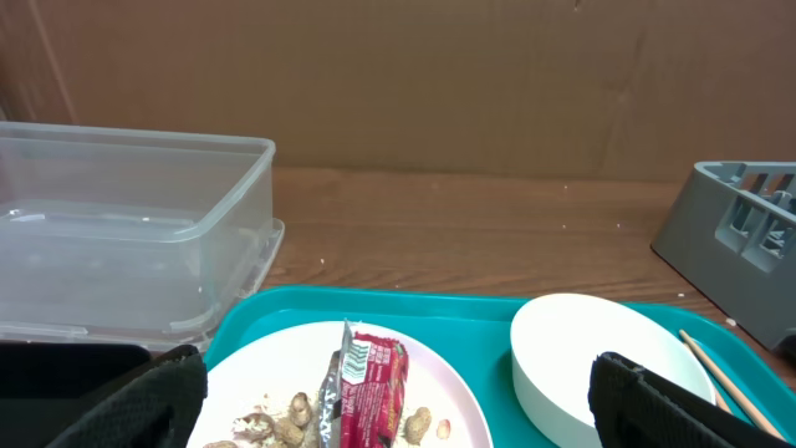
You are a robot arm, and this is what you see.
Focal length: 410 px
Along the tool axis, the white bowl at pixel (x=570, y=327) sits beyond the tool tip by 17.5 cm.
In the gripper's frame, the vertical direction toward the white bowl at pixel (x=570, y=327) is down.
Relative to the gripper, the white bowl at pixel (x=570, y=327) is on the right.
